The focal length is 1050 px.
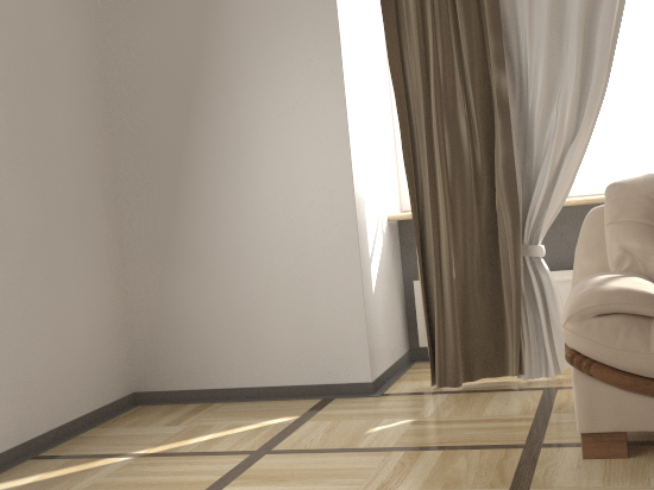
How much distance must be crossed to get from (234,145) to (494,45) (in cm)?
129

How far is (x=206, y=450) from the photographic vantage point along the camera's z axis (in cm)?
410

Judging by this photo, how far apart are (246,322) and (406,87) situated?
4.40 ft

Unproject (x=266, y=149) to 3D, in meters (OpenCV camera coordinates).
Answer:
(-0.28, -0.45, 4.94)

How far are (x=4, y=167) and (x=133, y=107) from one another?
1011mm

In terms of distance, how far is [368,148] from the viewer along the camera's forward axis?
5181 mm

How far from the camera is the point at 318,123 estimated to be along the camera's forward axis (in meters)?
4.87

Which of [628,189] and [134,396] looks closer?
[628,189]

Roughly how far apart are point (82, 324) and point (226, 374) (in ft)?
2.43

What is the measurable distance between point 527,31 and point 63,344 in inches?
97.9

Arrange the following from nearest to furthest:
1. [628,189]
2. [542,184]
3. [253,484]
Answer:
[253,484], [628,189], [542,184]

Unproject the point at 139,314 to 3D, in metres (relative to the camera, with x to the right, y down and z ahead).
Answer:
(-0.92, 0.34, 5.17)

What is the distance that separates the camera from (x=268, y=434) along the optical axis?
427 centimetres

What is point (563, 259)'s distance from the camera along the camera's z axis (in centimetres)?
550

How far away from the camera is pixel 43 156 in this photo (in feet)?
14.9

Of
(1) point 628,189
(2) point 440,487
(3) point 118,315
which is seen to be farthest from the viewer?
(3) point 118,315

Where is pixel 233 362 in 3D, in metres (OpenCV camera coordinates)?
(-0.44, 0.56, 5.06)

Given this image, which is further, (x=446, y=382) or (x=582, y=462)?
(x=446, y=382)

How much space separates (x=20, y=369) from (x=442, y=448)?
67.8 inches

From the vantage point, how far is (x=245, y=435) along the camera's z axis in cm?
428

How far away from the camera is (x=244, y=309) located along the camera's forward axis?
5.03 m

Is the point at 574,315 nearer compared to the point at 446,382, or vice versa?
the point at 574,315

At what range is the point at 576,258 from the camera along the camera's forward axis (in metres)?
4.14
